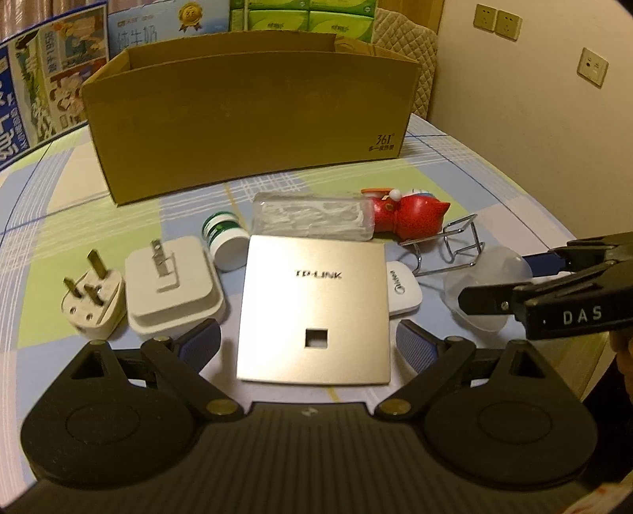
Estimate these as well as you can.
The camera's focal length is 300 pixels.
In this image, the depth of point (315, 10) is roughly 43.9 cm.
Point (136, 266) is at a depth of 16.5 cm.
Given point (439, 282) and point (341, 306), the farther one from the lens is point (439, 282).
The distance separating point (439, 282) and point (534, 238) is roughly 17.0 cm.
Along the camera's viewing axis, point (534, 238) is 26.6 cm out.
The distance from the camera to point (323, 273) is 17.4 cm.
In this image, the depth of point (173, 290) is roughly 15.7 cm.
